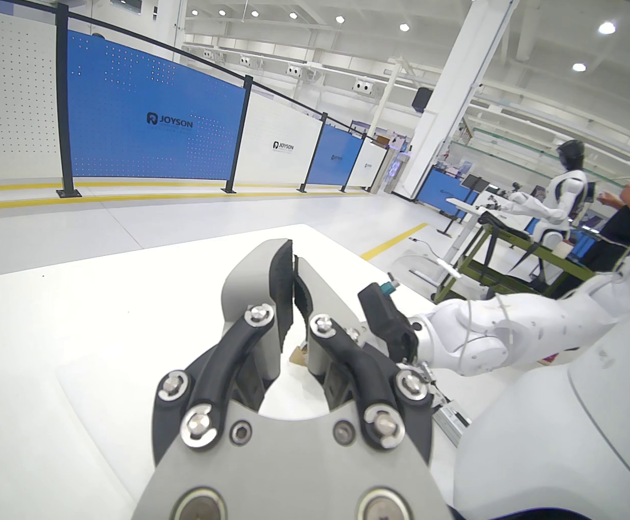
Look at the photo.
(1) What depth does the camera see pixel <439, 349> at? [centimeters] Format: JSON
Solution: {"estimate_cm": 34.4}
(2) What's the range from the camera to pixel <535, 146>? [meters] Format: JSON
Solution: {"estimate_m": 4.829}
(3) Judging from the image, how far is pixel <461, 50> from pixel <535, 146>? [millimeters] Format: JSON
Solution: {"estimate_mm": 3508}
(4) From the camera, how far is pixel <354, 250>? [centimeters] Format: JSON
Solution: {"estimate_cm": 256.4}
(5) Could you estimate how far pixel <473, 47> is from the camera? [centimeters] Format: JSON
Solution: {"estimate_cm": 260.8}
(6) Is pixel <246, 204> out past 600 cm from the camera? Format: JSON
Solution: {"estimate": false}
